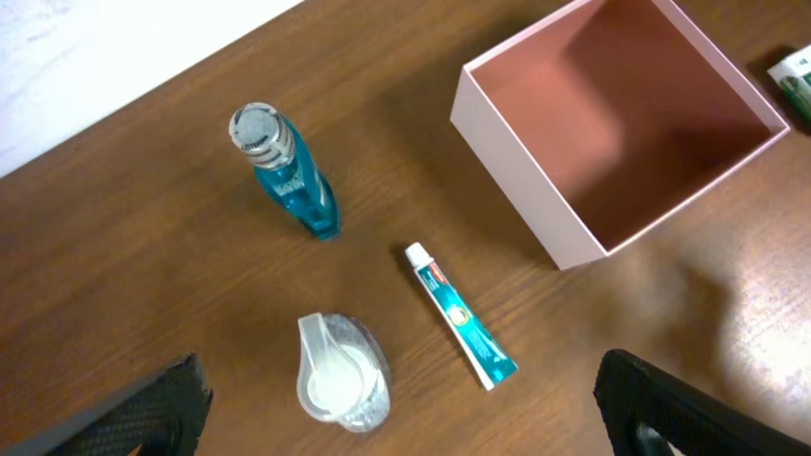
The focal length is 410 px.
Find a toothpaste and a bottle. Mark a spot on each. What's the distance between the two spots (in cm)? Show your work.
Toothpaste: pixel (494, 366), depth ~ 37.0 cm
Bottle: pixel (266, 137), depth ~ 23.8 cm
Gap in the image plane ~ 23.9 cm
Depth gap = 37.0 - 23.8 = 13.2 cm
Straight-line distance = sqrt(gap in the image plane**2 + depth gap**2) = sqrt(23.9**2 + 13.2**2) = 27.3 cm
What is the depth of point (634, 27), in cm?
39.3
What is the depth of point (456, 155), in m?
0.426
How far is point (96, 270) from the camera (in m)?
0.403
